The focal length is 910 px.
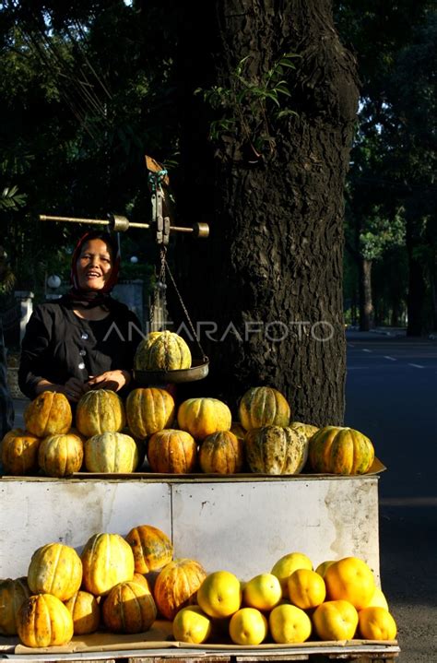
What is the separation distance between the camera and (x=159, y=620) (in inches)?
144

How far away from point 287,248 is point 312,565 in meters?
1.72

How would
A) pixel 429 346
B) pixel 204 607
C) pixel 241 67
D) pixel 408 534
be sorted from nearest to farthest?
pixel 204 607 < pixel 241 67 < pixel 408 534 < pixel 429 346

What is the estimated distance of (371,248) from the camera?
56.8 metres

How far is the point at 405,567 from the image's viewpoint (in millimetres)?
6176

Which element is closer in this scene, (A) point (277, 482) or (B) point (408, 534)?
(A) point (277, 482)

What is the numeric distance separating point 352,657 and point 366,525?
1.84ft

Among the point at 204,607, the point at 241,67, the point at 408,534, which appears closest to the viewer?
the point at 204,607

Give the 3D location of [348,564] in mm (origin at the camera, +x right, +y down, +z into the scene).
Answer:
(502, 898, 3506)

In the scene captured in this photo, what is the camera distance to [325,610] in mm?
3393

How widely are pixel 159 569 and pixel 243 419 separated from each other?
822mm

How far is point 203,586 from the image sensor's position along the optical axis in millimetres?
3473

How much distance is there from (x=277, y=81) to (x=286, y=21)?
36cm

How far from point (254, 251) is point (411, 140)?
3404 centimetres

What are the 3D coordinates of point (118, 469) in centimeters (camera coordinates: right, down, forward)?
(-42, 57, 378)

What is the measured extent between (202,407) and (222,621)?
938 mm

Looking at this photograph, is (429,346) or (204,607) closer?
(204,607)

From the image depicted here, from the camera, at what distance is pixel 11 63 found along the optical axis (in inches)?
565

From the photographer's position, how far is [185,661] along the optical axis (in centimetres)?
323

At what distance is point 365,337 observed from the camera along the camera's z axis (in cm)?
4700

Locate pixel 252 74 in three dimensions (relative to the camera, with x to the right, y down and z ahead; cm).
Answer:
(18, -134, 475)

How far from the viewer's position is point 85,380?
4664mm

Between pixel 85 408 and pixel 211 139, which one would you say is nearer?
pixel 85 408
